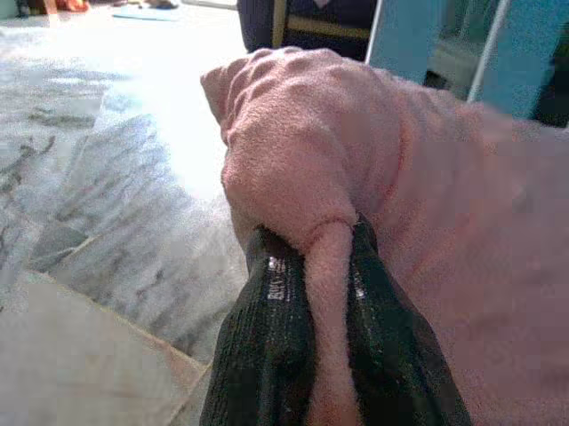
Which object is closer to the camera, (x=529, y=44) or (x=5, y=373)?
(x=529, y=44)

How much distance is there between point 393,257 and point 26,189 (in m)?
0.877

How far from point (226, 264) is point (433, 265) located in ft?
1.871

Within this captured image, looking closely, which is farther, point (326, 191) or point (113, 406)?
point (113, 406)

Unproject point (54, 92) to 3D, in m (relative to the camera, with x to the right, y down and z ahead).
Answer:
(-0.734, -0.379, 1.116)

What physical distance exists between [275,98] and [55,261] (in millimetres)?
661

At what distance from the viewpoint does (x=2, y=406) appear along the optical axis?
0.434 m

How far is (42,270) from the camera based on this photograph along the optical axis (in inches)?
23.32

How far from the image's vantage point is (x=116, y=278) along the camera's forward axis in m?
0.595

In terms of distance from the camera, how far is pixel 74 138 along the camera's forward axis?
92.2 centimetres

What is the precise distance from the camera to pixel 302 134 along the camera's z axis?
0.261 ft

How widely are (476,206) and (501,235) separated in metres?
0.012

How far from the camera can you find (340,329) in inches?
2.44

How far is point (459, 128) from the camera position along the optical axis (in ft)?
0.456

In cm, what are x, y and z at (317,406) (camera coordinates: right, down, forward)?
(0.5, 3.2, 5.9)

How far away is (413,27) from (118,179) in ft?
2.387

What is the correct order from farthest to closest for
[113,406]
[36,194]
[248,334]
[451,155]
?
[36,194] → [113,406] → [451,155] → [248,334]

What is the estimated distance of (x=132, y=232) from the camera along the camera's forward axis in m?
0.682

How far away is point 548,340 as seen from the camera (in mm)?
88

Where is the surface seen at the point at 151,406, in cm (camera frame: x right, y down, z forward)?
(-17.6, 24.4, 45.6)

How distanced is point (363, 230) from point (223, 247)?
0.623m

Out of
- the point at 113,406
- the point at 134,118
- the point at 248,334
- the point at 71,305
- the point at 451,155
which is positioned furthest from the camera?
the point at 134,118

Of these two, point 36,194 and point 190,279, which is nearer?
point 190,279
